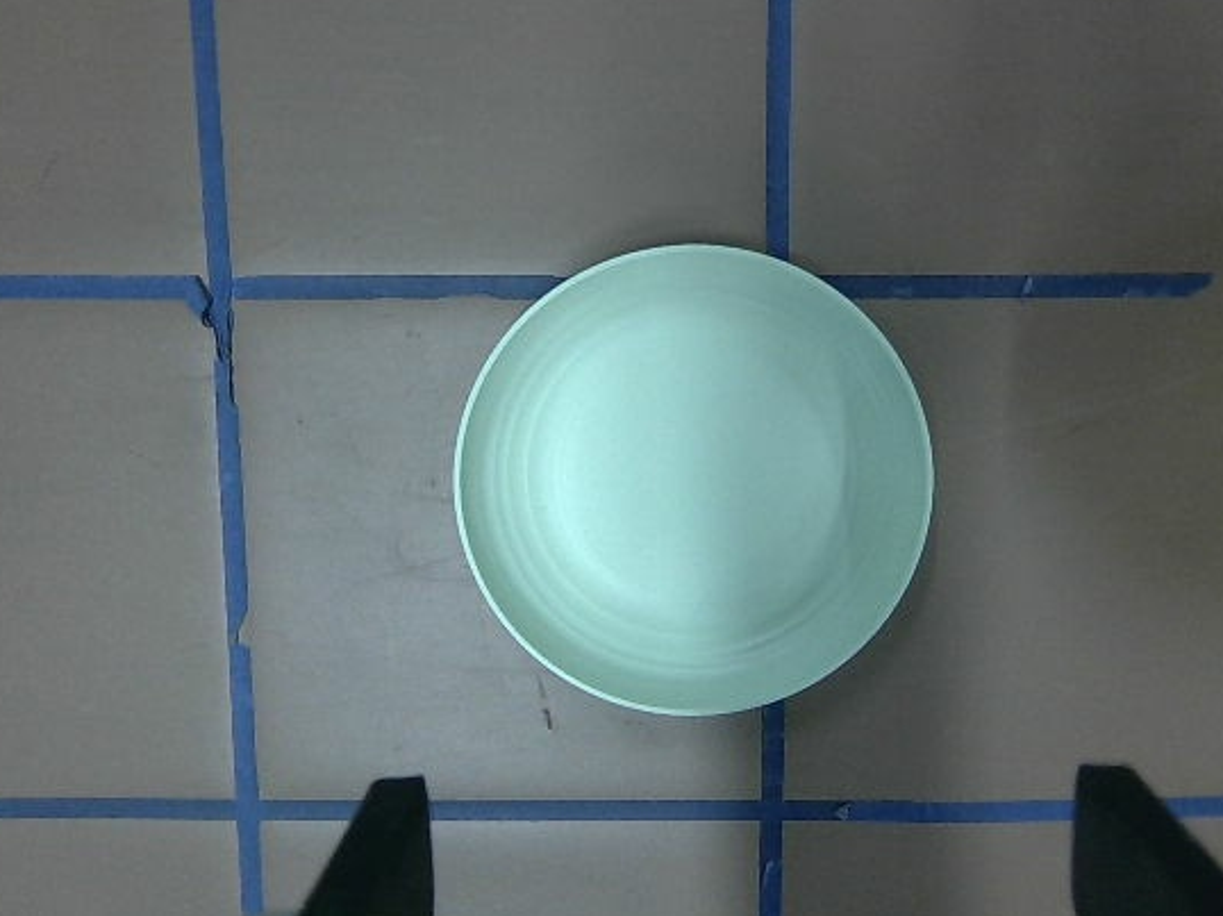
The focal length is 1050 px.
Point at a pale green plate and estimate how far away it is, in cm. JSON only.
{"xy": [694, 476], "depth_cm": 46.0}
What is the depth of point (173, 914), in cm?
49.5
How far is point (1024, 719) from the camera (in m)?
0.481
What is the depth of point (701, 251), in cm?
42.5
